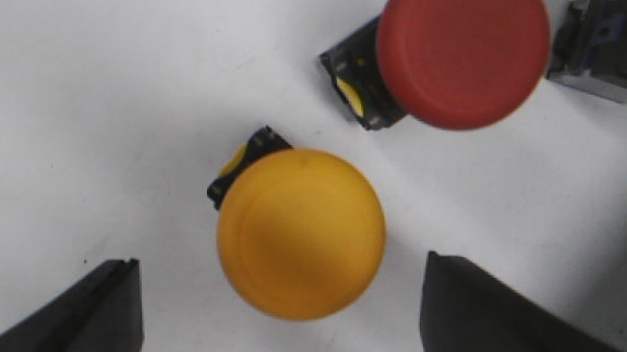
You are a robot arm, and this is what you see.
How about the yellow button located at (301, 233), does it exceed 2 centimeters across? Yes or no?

Yes

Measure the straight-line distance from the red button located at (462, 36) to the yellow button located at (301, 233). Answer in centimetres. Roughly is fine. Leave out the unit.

6

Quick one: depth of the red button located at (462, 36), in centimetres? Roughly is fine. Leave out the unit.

12

